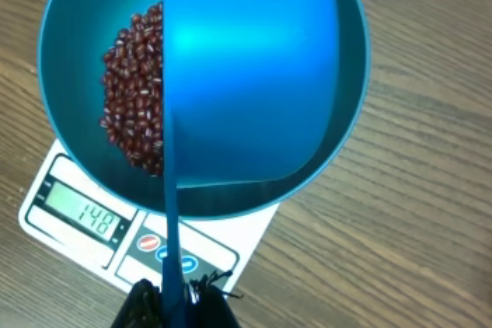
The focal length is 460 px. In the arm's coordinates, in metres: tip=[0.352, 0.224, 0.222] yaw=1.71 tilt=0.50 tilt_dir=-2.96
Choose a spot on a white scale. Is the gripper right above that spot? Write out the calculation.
White scale: at (104, 233)
Spot straight below the gripper: (188, 307)
Offset right in the image ~ -0.063 m
Offset up in the image ~ -0.013 m (measured in the arm's xy plane; from this camera angle, the point appears above the landing spot)
Image right, in the arm's axes = (cos(yaw), sin(yaw)) = (cos(1.71), sin(1.71)) = (-0.139, 0.990)
Image up, in the arm's axes = (-sin(yaw), cos(yaw)) = (-0.990, -0.139)
Move = offset right * image right + offset up * image up = -0.063 * (-0.139, 0.990) + (-0.013) * (-0.990, -0.139) = (0.022, -0.061) m
Goal = tip + move = (0.352, 0.224) + (0.022, -0.061) = (0.374, 0.163) m
Length of the move = sqrt(0.022**2 + (-0.061)**2) = 0.065 m
Lined up (within 0.02 m)? 0.065 >= 0.02, so no
